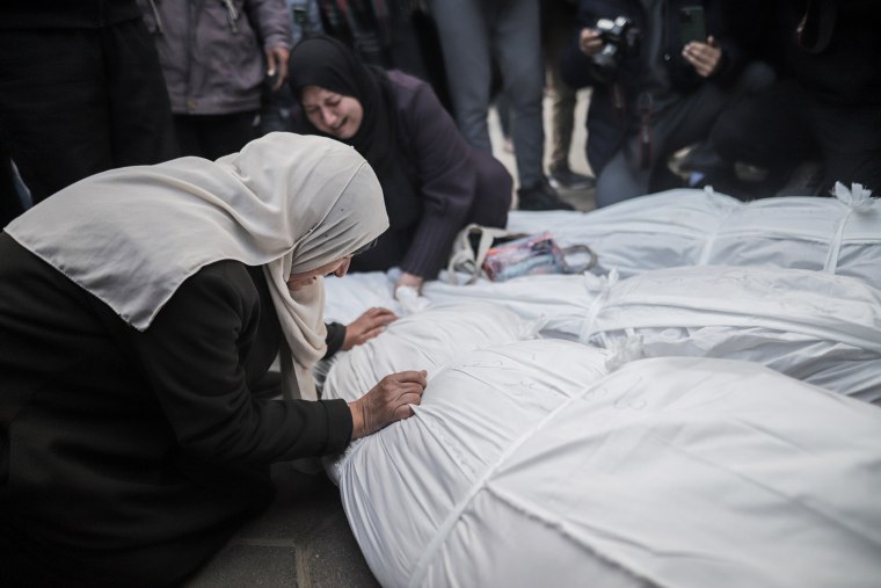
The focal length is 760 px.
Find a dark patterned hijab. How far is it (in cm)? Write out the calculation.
Location: (357, 86)
Endpoints: (308, 37), (410, 190)
Size in pixels = √((410 - 308)² + (190 - 37)²) = 184 px
Actual size ≈ 50.3 cm
Depth = focal length × actual size / size in pixels = 760 × 50.3 / 184 = 207.8 cm
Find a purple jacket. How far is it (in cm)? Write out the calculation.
Location: (436, 183)
Endpoints: (429, 86), (431, 278)
Size in pixels = √((431 - 429)² + (278 - 86)²) = 192 px
Actual size ≈ 56.1 cm
Depth = focal length × actual size / size in pixels = 760 × 56.1 / 192 = 222.1 cm
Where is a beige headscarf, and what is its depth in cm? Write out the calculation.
Location: (211, 226)
Endpoints: (16, 240), (385, 219)
Size in pixels = √((385 - 16)² + (240 - 219)²) = 370 px
Actual size ≈ 64.5 cm
Depth = focal length × actual size / size in pixels = 760 × 64.5 / 370 = 132.5 cm
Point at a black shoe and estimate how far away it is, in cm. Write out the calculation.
Location: (540, 197)
Endpoints: (517, 194), (574, 207)
Size in pixels = √((574 - 517)² + (207 - 194)²) = 58 px
Actual size ≈ 21.6 cm
Depth = focal length × actual size / size in pixels = 760 × 21.6 / 58 = 283.0 cm
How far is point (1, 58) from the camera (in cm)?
183.0
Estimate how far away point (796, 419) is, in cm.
114.0
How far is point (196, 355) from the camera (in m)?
1.274
